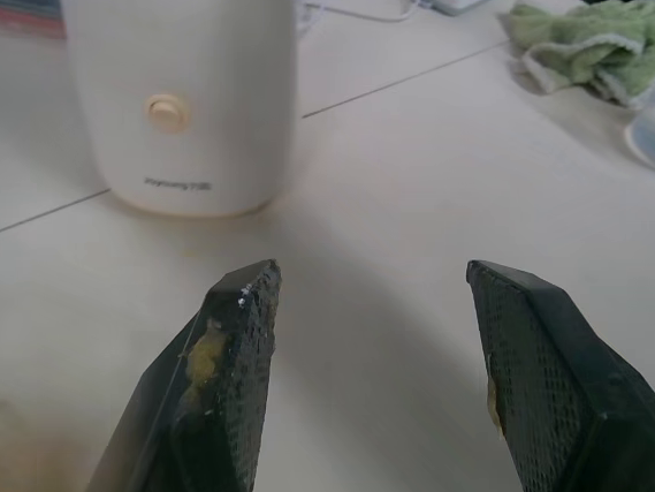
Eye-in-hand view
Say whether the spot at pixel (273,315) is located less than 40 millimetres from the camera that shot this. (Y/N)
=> N.
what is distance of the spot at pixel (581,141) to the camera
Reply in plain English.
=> Estimated at 399 millimetres.
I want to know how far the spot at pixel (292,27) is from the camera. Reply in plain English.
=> 259 millimetres or so.
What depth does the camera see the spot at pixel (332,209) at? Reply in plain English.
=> Roughly 311 millimetres.
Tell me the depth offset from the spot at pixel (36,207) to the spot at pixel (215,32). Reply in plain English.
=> -74 millimetres, approximately.
